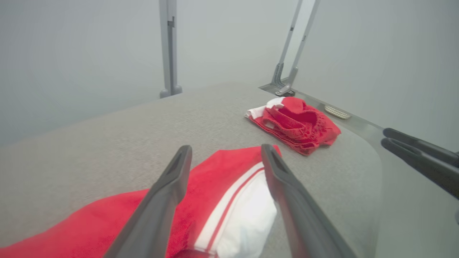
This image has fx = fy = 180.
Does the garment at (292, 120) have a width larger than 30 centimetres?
nope

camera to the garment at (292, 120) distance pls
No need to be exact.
34 centimetres

